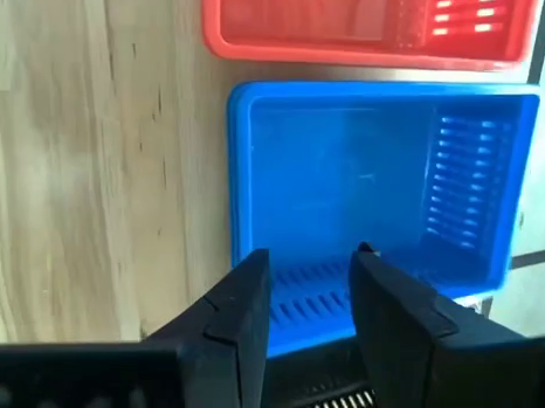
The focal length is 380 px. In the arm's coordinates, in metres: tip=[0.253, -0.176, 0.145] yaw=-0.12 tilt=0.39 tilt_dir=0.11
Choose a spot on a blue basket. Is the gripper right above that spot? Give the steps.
Blue basket: at (381, 163)
Where the gripper would land: (201, 165)
Offset right in the image: about 0.138 m
Offset up in the image: about -0.005 m
Image right, in the arm's axes = (cos(yaw), sin(yaw)) = (cos(-0.12), sin(-0.12)) = (0.993, -0.120)
Image up, in the arm's axes = (-sin(yaw), cos(yaw)) = (0.120, 0.993)
Move = offset right * image right + offset up * image up = 0.138 * (0.993, -0.120) + (-0.005) * (0.120, 0.993) = (0.136, -0.022) m
Goal = tip + move = (0.253, -0.176) + (0.136, -0.022) = (0.389, -0.198) m
Distance to move = sqrt(0.136^2 + (-0.022)^2) = 0.138 m
Lined up (within 0.02 m)? 0.138 >= 0.02, so no
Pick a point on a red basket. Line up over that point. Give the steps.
Red basket: at (402, 27)
Where the gripper would land: (201, 165)
Offset right in the image: about 0.131 m
Offset up in the image: about 0.089 m
Image right, in the arm's axes = (cos(yaw), sin(yaw)) = (cos(-0.12), sin(-0.12)) = (0.993, -0.120)
Image up, in the arm's axes = (-sin(yaw), cos(yaw)) = (0.120, 0.993)
Move = offset right * image right + offset up * image up = 0.131 * (0.993, -0.120) + 0.089 * (0.120, 0.993) = (0.141, 0.073) m
Goal = tip + move = (0.253, -0.176) + (0.141, 0.073) = (0.394, -0.103) m
Distance to move = sqrt(0.141^2 + 0.073^2) = 0.159 m
Lined up before the move (within 0.02 m)? 0.159 >= 0.02, so no
